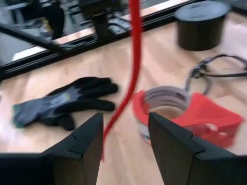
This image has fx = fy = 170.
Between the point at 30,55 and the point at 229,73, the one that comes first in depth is the point at 229,73.
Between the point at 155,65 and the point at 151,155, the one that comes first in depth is the point at 151,155.
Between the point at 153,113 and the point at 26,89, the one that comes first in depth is the point at 153,113.
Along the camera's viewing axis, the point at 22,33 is 44.3 cm out.
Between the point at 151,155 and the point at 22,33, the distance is 45.9 cm.
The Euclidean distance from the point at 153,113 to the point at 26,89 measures 44.1 cm.
